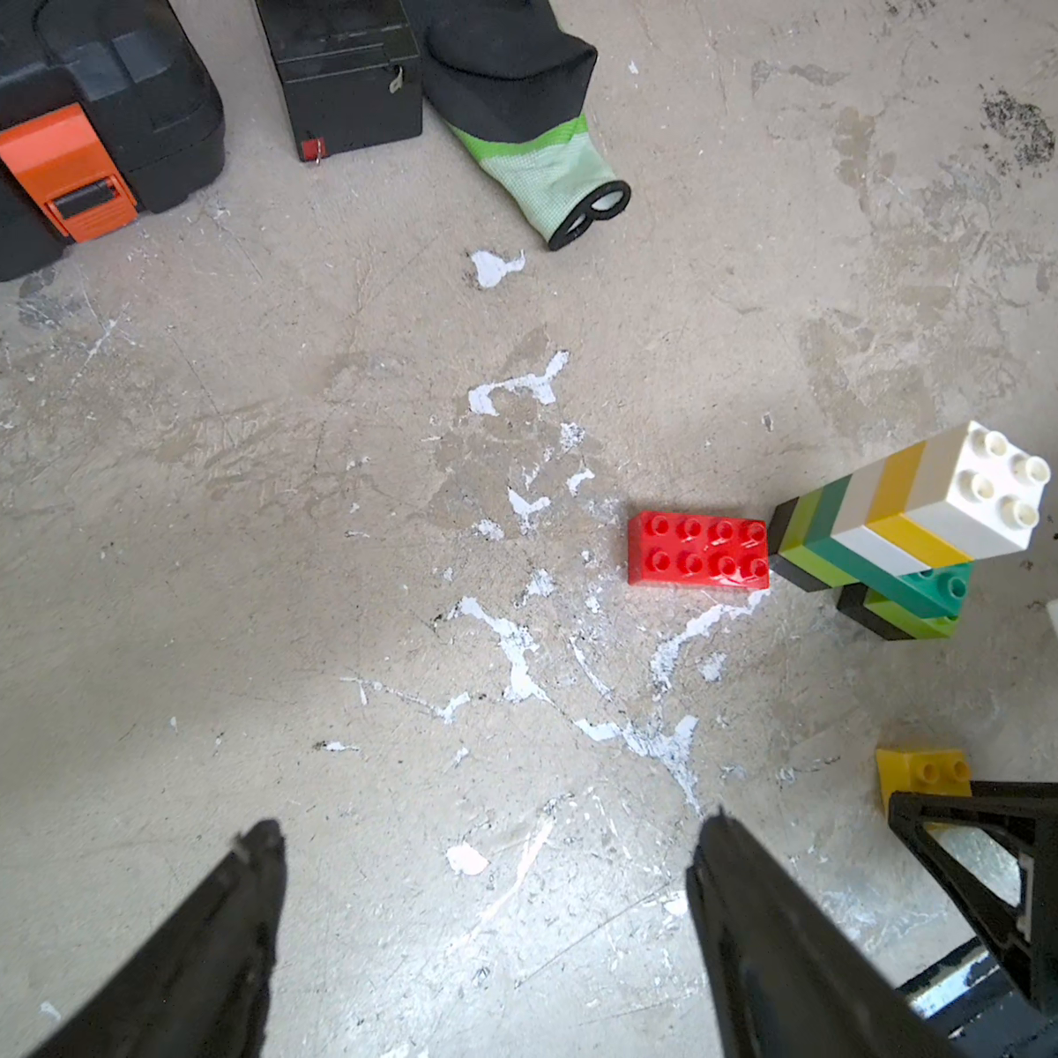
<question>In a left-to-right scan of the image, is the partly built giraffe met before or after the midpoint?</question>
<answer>after</answer>
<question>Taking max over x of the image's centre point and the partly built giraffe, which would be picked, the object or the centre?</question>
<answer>the object</answer>
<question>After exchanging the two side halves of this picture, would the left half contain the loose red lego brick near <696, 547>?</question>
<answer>yes</answer>
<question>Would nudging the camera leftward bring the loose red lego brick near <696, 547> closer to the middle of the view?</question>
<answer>no</answer>
